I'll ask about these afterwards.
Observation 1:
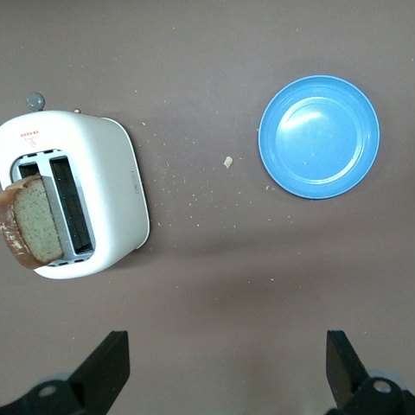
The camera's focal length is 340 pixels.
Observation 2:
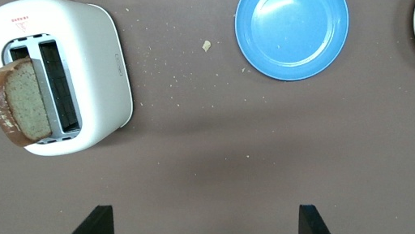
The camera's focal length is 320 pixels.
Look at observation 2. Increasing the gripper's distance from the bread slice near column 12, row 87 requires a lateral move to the right.
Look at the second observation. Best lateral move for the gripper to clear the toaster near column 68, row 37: right.
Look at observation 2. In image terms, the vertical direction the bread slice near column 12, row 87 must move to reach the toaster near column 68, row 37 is up.
